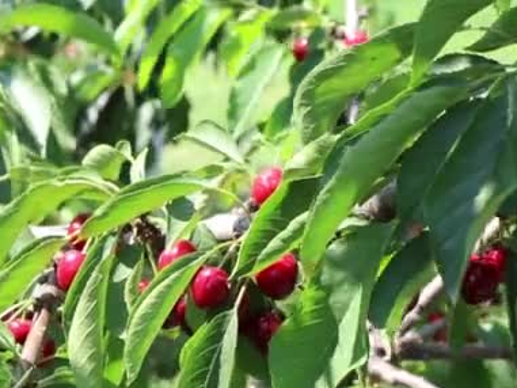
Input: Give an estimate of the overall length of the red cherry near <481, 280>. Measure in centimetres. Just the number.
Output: 2.5
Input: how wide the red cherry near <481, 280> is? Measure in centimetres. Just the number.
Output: 1.8
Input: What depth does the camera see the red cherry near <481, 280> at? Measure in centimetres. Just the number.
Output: 100.7
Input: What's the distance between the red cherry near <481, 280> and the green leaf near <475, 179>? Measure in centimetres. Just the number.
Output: 14.2
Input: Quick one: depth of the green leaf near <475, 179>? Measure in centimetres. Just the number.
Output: 87.6
